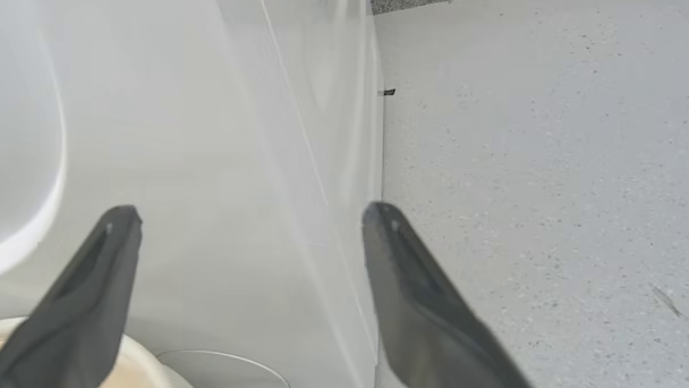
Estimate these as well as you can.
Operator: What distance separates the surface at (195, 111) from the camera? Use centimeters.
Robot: 24.8 cm
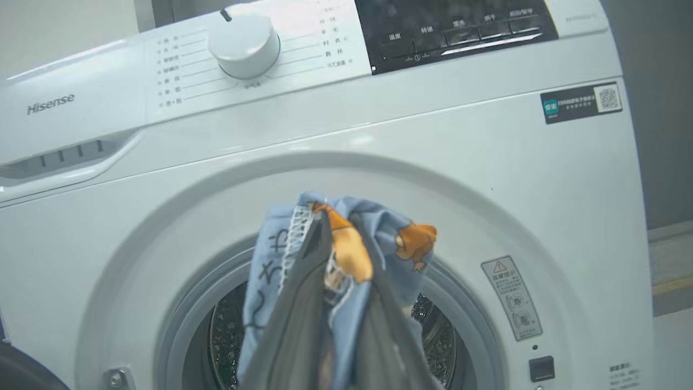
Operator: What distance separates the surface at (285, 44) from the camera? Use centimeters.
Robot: 22.8 cm
